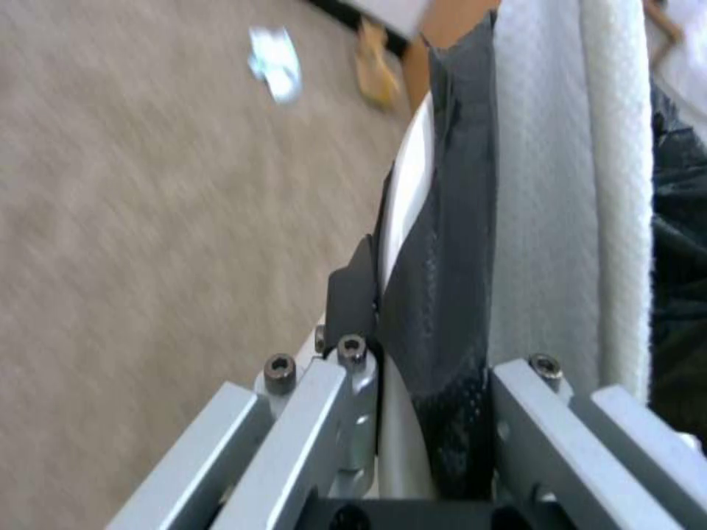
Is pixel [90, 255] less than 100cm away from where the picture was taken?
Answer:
yes
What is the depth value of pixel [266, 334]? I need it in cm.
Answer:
It's 51cm away.
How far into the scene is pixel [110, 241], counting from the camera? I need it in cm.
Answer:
Somewhere near 46cm.
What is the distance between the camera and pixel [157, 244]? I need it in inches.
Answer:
That's 19in.
